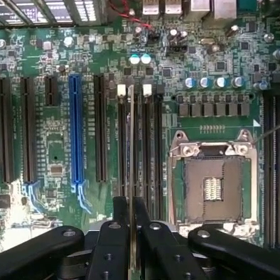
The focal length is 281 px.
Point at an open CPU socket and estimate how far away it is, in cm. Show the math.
Pixel: (211, 185)
Endpoints: (183, 185), (256, 184)
Size in pixels = √((256 − 183)² + (185 − 184)²) = 73 px
Physical size ≈ 6.3 cm
Distance = focal length × physical size / size in pixels = 281 × 6.3 / 73 = 24.3 cm
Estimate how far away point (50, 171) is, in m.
0.24
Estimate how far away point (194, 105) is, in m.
0.23
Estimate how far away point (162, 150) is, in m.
0.24
